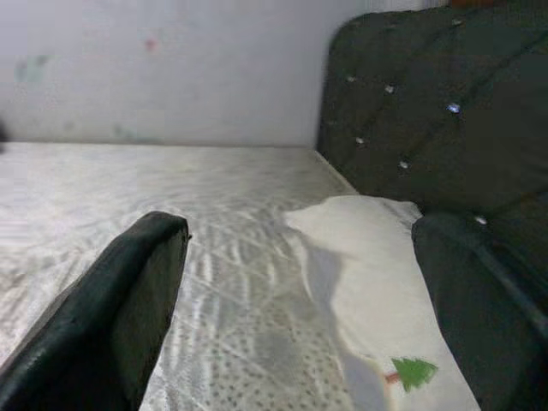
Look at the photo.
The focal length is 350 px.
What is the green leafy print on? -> The white cloth item
Is pixel x=481, y=130 less than 1000 millimeters away from where the picture was taken? (yes/no) -> yes
Along the viewing direction, how far away is pixel x=220, y=303? No need to be exact. -> I'd say 641 millimeters.
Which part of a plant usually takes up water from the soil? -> The roots
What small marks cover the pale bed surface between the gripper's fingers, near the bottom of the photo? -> Spots
I want to know how far pixel x=163, y=324 is from the camera. No need to be exact. -> 86 millimeters.
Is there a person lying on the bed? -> No, nobody is there
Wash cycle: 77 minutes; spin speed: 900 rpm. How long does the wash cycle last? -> The wash cycle lasts 77 minutes.
